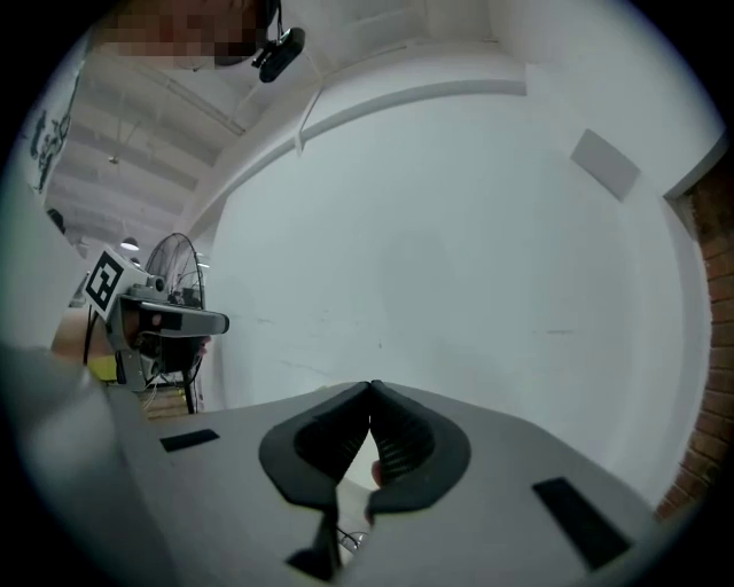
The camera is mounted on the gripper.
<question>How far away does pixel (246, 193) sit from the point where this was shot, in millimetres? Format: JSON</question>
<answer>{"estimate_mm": 1116}</answer>
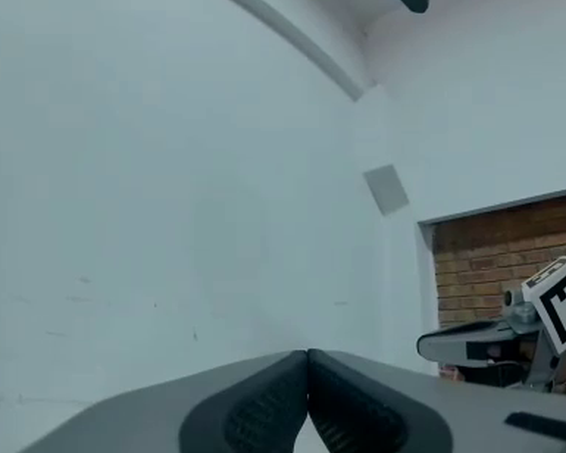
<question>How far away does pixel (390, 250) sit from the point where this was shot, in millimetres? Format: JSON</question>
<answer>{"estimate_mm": 997}</answer>
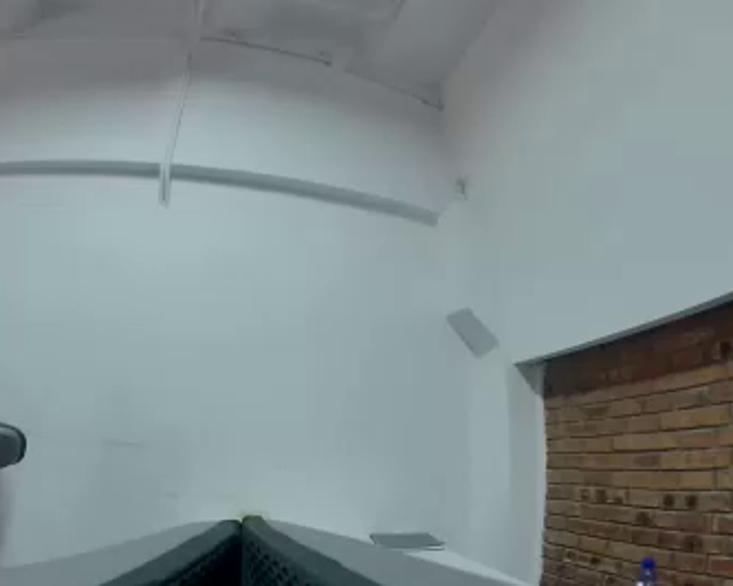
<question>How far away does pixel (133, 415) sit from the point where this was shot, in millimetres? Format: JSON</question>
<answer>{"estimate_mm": 872}</answer>
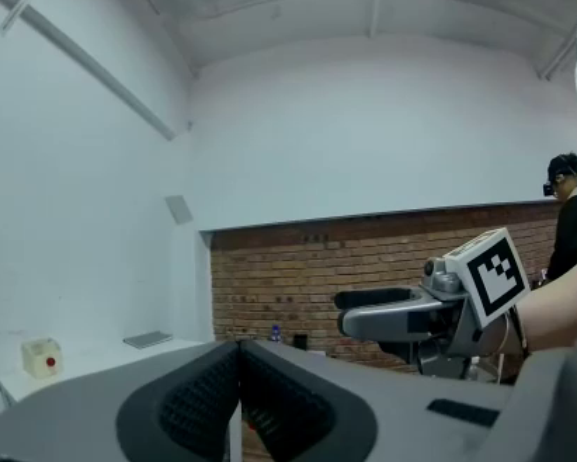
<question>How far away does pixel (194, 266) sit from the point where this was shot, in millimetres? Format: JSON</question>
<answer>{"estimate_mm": 1419}</answer>
